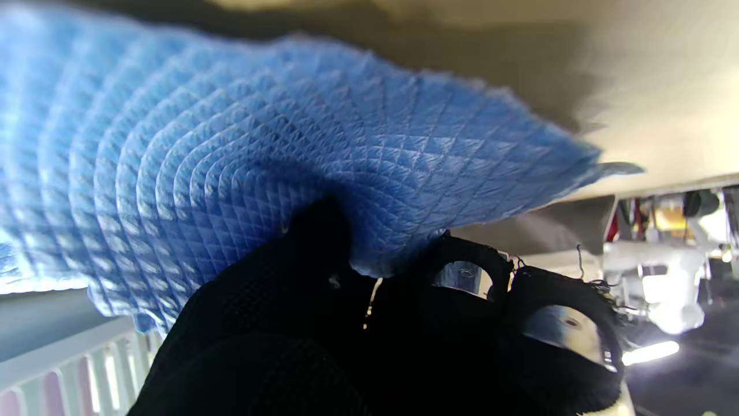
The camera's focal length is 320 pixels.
Range to the surface at (x=559, y=235) (centimetres)? A rough figure will do.

56 centimetres

what depth is the surface at (x=40, y=355) at
Report lengths in centimetres. A rough figure will do.

15 centimetres

Depth of the surface at (x=587, y=245) minus depth of the surface at (x=97, y=366) (centimetres)? A rough figure will do.

37 centimetres

What depth does the camera see the surface at (x=52, y=386) at (centimetres)? A rough figure will do.

15 centimetres

